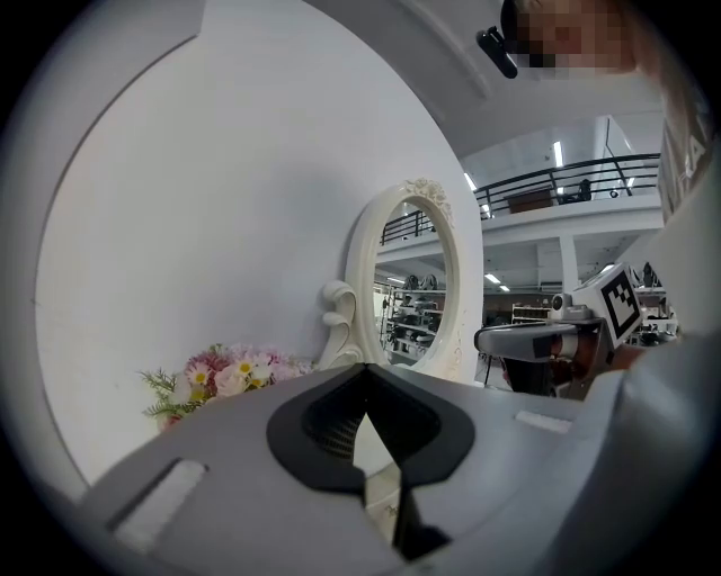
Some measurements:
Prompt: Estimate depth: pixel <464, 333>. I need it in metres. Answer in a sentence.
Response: Pixel <464, 333> is at a depth of 0.683 m.

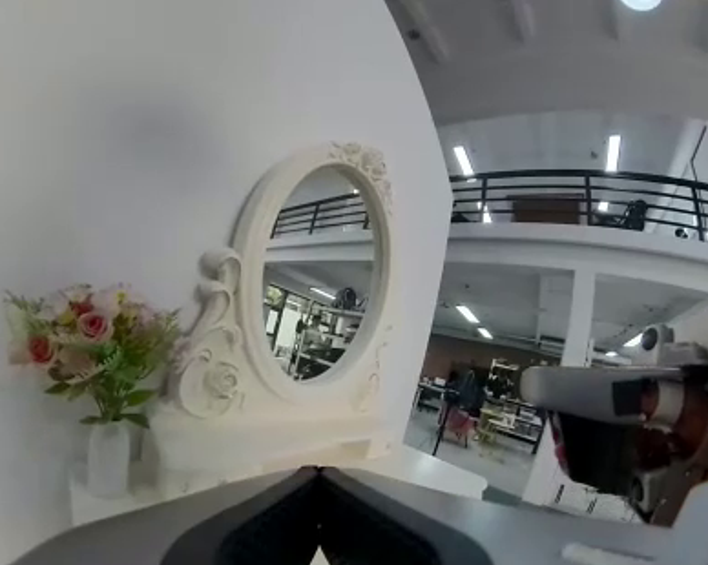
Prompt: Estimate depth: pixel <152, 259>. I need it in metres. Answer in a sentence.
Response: Pixel <152, 259> is at a depth of 0.390 m.

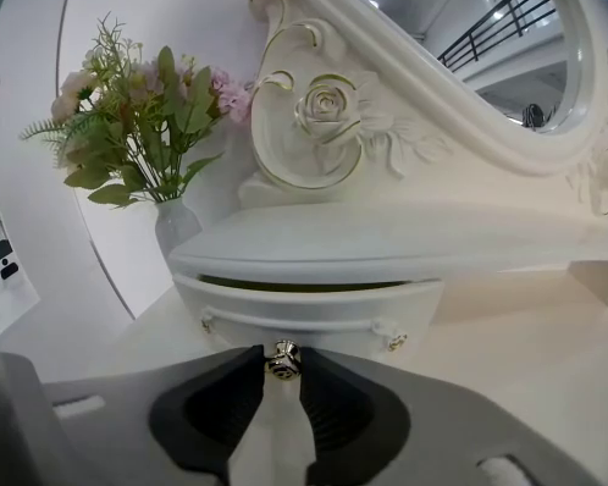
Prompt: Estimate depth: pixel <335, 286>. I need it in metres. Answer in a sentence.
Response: Pixel <335, 286> is at a depth of 0.091 m.

